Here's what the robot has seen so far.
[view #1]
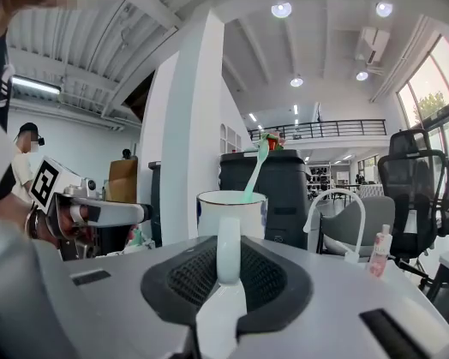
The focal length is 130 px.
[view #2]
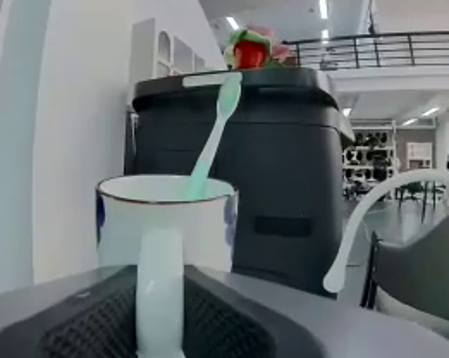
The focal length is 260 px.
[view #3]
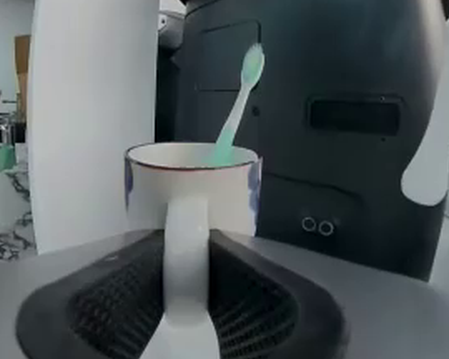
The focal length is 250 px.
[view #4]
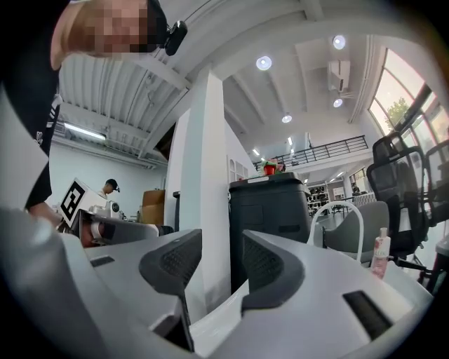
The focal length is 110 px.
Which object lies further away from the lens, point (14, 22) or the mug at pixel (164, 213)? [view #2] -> Point (14, 22).
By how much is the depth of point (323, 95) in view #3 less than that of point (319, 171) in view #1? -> 4.65 meters.
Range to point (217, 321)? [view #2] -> About 0.09 meters.
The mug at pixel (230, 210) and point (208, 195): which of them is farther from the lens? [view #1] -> Point (208, 195).
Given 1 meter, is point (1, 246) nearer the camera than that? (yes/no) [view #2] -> Yes.
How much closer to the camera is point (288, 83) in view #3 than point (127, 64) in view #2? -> 0.21 meters.
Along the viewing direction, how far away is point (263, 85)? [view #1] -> About 4.78 meters.
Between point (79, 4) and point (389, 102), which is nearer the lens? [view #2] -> Point (79, 4).
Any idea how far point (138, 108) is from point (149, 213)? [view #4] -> About 2.02 meters.
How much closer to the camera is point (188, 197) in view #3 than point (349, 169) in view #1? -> 4.45 meters.
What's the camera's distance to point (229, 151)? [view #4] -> About 2.39 meters.
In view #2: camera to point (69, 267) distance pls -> About 0.46 meters.
